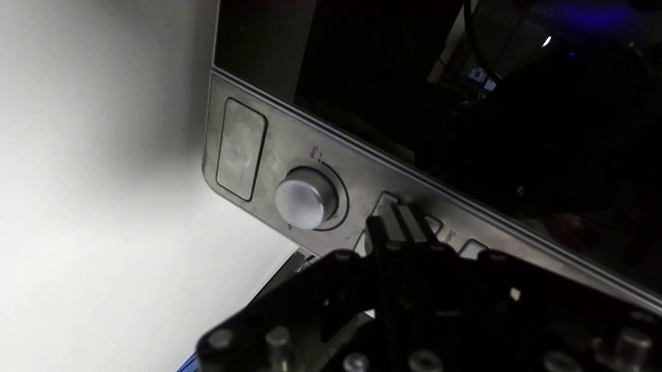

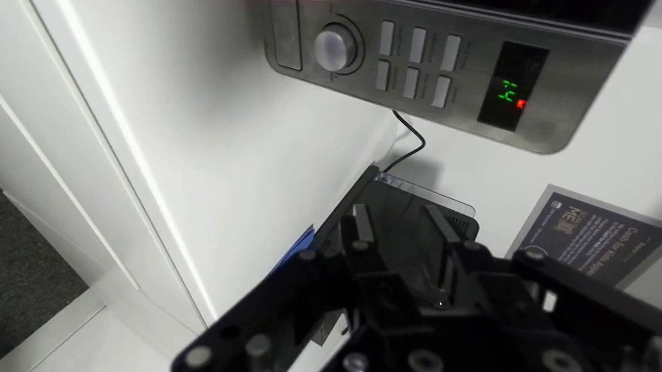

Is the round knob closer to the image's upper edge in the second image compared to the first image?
yes
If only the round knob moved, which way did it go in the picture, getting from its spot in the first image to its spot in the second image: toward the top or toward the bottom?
toward the top
